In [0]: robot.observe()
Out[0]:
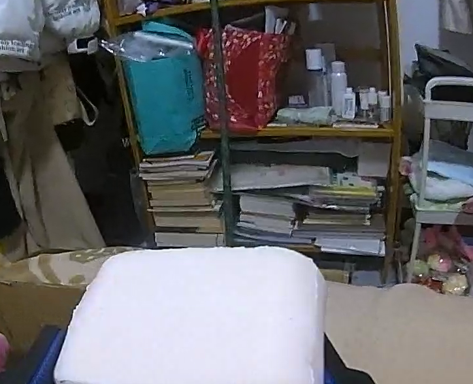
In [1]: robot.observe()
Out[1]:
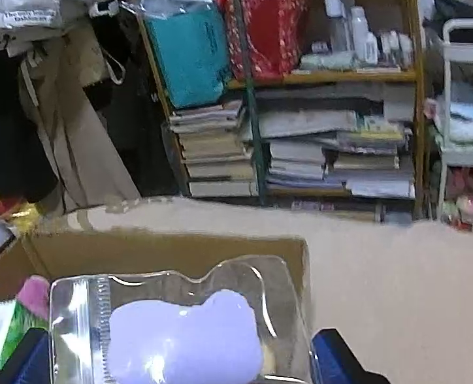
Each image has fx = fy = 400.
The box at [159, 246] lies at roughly 11in from the camera.
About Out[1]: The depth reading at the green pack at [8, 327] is 8in.
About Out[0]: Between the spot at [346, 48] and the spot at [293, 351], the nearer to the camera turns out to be the spot at [293, 351].
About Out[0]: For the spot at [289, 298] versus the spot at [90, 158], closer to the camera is the spot at [289, 298].
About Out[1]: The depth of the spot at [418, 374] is 11in.
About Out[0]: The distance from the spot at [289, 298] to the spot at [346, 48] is 44in.
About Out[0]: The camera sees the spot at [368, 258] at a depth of 41in.
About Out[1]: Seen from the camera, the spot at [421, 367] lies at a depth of 11in.
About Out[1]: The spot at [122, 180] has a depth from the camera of 45in.
